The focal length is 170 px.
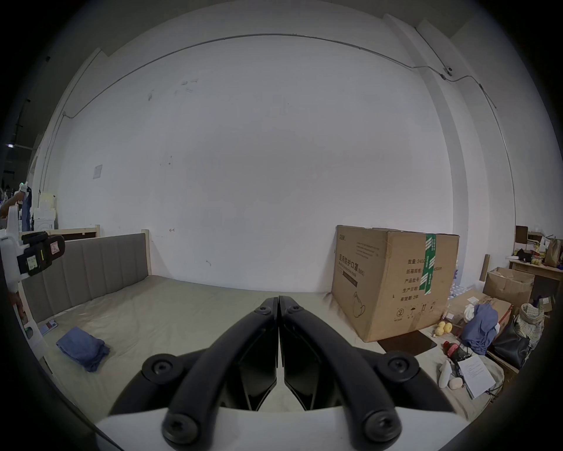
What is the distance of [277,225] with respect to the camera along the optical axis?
3.763ft

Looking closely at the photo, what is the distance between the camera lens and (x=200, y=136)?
1111 mm

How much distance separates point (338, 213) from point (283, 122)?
31.78 inches

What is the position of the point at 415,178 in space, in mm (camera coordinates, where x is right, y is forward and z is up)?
(1192, 1133, 426)

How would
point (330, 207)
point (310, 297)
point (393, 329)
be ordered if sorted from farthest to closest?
point (330, 207) → point (310, 297) → point (393, 329)

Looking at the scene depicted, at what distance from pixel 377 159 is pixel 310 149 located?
1.838 feet

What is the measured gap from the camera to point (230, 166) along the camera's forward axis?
112.6 centimetres

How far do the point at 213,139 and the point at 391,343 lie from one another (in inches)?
65.90

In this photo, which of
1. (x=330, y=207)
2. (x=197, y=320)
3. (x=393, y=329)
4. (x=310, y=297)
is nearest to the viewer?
(x=393, y=329)

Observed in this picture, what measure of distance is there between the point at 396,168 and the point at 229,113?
1445mm

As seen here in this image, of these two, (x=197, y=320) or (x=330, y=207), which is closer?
(x=197, y=320)

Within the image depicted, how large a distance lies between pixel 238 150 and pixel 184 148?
1.560 feet

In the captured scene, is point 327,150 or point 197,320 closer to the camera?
point 197,320

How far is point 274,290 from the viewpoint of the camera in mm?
1158

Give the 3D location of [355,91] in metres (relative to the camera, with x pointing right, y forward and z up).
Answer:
(0.674, 1.101, 1.225)

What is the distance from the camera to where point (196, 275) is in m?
1.147

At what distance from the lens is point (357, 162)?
44.54 inches

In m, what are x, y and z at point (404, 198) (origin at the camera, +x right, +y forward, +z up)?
(1.035, 1.142, 0.232)

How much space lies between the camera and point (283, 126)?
3.676ft

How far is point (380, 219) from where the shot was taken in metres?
1.151

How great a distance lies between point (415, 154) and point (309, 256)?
1361 millimetres

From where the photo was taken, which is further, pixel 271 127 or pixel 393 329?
pixel 271 127

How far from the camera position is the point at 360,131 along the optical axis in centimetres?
111.9
